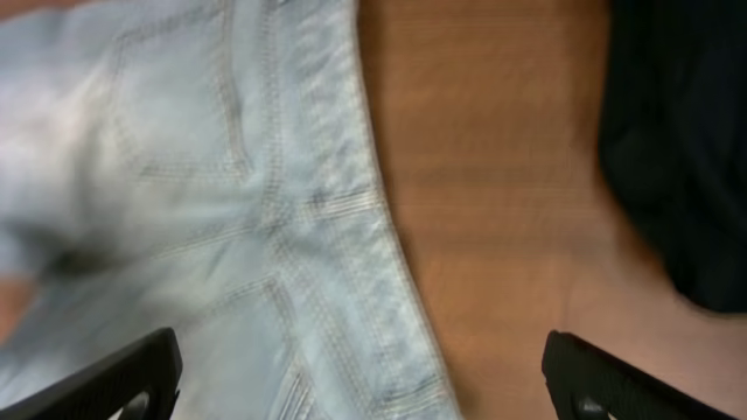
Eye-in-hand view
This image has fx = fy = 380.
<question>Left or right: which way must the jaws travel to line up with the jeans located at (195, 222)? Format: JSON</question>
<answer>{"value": "left"}</answer>
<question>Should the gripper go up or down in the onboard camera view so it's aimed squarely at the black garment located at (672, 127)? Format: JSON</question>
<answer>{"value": "up"}</answer>
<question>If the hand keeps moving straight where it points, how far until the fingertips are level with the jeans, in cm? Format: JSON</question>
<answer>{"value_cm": 20.9}</answer>
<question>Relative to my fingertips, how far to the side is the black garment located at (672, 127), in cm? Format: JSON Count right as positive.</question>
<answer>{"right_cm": 16.2}</answer>
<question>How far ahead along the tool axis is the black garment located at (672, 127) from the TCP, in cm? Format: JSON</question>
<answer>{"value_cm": 13.1}</answer>
